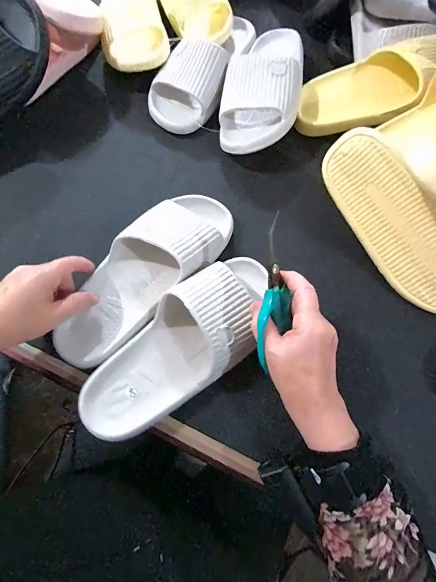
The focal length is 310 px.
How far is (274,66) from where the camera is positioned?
0.42 metres

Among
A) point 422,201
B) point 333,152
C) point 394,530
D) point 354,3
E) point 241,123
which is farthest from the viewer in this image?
point 354,3

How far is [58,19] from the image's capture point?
42.4 cm

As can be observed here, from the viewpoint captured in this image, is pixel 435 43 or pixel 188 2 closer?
pixel 435 43

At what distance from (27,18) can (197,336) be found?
0.46 meters

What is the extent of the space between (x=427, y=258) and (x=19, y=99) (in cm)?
55.9

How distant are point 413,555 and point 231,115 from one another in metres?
0.55

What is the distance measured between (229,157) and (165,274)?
0.21m

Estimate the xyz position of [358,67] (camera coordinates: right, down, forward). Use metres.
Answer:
(0.211, -0.335, 0.465)

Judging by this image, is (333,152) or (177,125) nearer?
(333,152)

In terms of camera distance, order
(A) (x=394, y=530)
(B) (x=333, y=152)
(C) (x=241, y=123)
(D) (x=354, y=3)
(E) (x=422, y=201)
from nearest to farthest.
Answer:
(A) (x=394, y=530), (E) (x=422, y=201), (B) (x=333, y=152), (C) (x=241, y=123), (D) (x=354, y=3)

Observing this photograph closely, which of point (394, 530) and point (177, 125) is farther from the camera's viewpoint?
point (177, 125)

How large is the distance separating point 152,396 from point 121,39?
515 mm

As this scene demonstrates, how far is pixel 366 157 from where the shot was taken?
365 mm

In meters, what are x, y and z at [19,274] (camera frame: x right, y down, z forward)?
(-0.192, -0.016, 0.299)

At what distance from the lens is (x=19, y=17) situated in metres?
0.40

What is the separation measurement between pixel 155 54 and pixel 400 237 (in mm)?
443

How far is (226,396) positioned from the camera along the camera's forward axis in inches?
13.81

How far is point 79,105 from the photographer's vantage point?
47.7 centimetres

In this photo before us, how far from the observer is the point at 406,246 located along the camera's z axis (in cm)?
37.3

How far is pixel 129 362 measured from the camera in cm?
34.0

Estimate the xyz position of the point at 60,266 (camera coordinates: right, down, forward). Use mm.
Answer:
(-160, -25, 314)

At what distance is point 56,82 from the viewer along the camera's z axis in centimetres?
47.7
